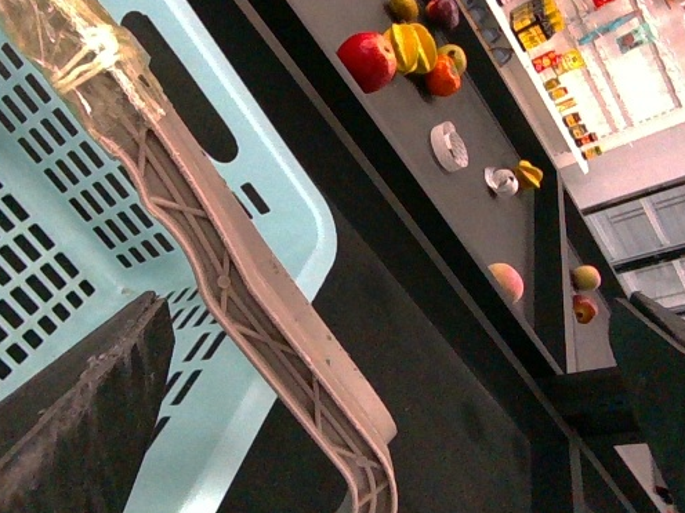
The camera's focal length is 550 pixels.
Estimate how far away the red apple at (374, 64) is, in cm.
88.9
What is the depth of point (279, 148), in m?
0.349
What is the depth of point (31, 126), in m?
0.387
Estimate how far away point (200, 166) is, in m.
0.117
